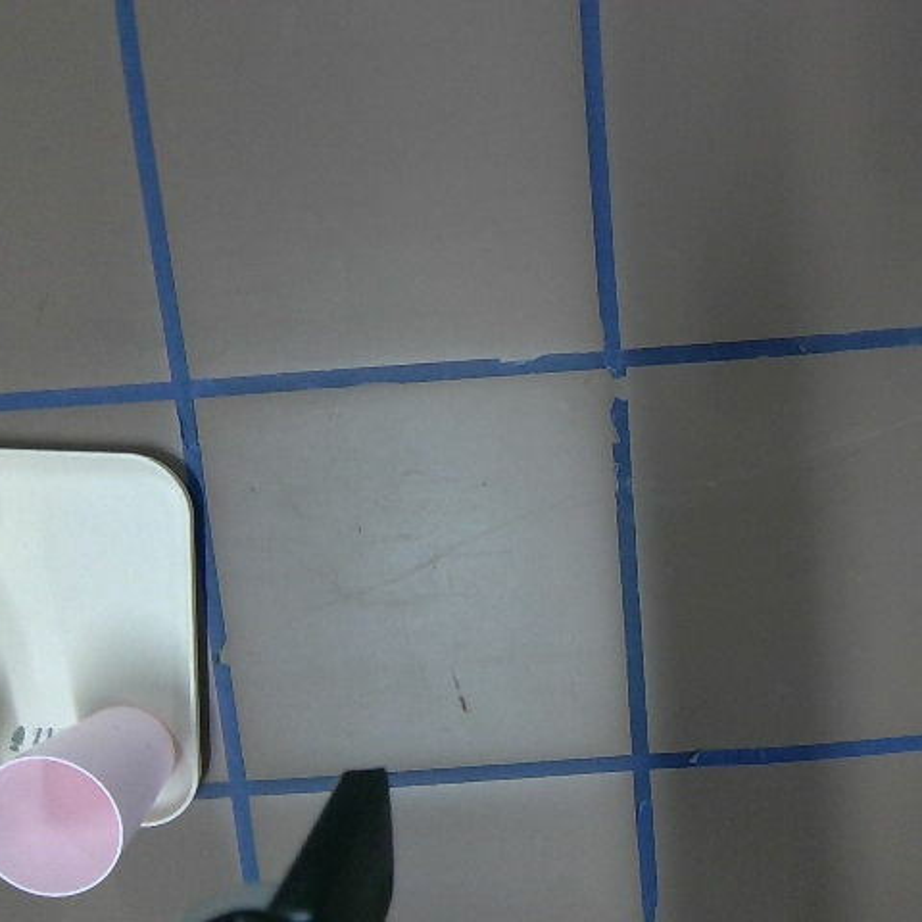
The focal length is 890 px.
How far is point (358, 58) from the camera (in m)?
0.469
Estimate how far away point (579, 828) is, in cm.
54.0
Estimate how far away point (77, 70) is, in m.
0.470
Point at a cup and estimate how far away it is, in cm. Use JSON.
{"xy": [60, 807], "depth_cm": 48.1}
